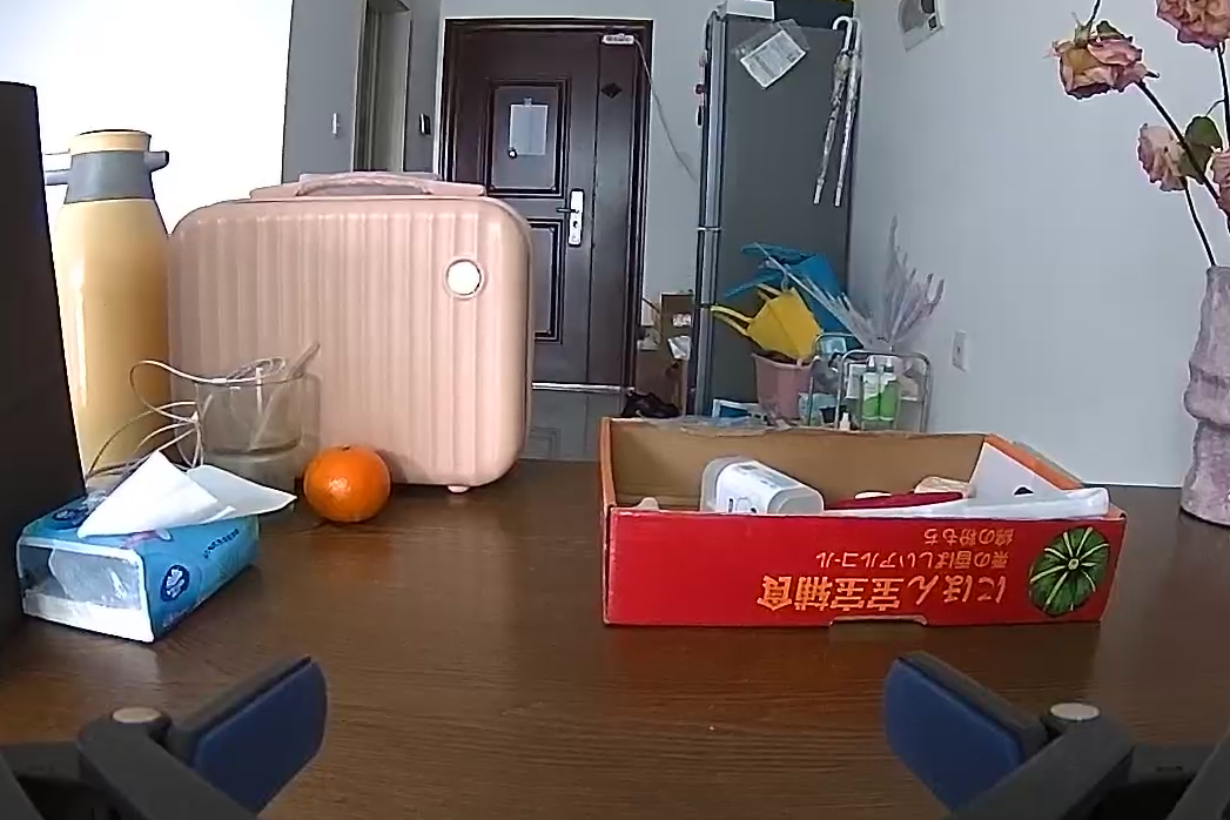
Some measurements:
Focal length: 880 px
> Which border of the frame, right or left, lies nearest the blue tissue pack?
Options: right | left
left
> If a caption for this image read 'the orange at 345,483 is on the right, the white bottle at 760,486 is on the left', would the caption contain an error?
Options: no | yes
yes
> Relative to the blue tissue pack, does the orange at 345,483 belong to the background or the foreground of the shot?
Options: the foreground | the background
the background
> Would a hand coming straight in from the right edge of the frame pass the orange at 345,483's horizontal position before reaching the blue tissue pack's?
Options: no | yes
yes
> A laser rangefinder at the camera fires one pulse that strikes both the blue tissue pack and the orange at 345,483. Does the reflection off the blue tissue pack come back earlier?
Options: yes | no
yes
